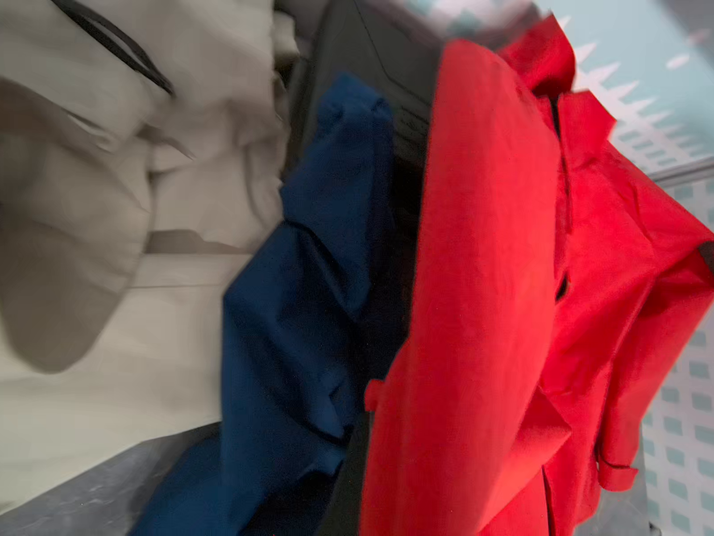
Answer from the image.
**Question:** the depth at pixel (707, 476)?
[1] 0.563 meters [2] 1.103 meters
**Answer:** 1

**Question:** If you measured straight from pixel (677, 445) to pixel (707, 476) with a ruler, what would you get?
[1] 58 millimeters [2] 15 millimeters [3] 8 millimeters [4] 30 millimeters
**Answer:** 1

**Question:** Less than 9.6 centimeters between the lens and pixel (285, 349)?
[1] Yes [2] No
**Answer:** 2

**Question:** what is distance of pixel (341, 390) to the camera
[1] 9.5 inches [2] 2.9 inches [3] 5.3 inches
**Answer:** 1

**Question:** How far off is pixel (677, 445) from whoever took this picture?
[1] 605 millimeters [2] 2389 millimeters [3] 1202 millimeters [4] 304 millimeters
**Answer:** 1

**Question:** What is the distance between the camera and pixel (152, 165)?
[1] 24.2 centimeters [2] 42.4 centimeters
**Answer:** 1

